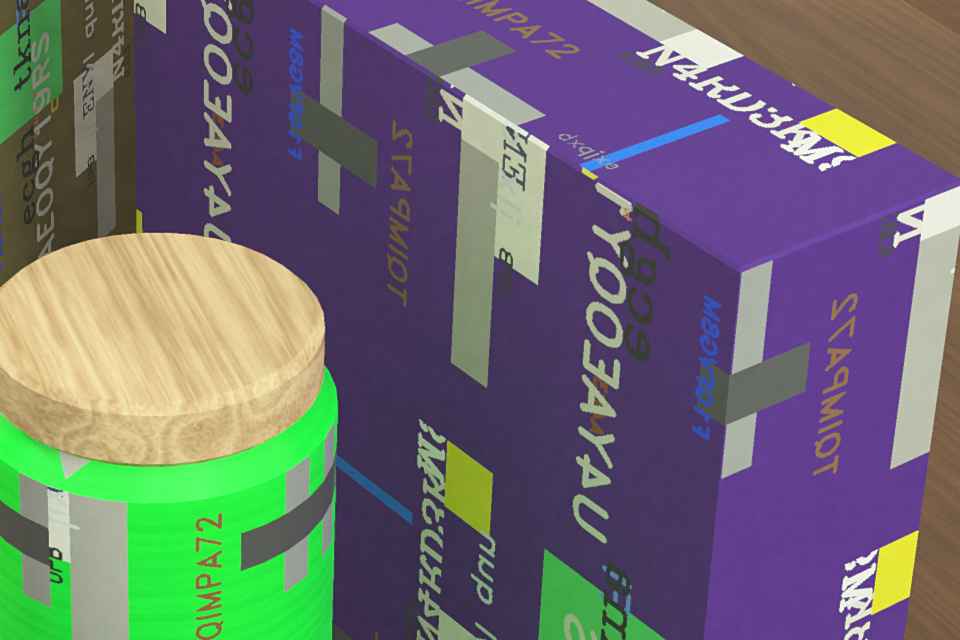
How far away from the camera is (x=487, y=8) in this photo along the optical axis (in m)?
0.717

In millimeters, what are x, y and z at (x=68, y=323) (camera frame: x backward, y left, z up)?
(-650, 80, -1)

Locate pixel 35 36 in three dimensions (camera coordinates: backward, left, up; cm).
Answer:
(-87.4, 11.7, 7.4)

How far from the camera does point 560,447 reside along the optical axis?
694 mm

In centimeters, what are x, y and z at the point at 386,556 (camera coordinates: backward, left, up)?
(-76.3, 2.1, -5.4)

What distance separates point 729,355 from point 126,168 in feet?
1.131

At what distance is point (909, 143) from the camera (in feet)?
3.380

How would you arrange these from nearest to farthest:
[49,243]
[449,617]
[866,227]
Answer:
[866,227] → [449,617] → [49,243]

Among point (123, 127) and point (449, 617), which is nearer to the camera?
point (449, 617)

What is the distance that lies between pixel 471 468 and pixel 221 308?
0.090 meters

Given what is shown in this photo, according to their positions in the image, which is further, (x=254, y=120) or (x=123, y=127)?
(x=123, y=127)

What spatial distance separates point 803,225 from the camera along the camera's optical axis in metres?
0.643

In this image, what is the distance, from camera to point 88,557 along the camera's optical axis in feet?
2.107

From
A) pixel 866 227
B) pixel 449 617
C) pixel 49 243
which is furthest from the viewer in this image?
pixel 49 243

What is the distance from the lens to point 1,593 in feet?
2.176

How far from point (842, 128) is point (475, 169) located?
0.249 ft

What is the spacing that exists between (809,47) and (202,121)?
0.360 metres

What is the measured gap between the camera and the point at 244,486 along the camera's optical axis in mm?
639

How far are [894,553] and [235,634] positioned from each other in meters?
0.145

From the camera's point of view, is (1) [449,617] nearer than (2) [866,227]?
No

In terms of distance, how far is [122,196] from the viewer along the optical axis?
948 mm

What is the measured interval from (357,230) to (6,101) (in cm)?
17.2

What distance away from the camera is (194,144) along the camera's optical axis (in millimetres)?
776
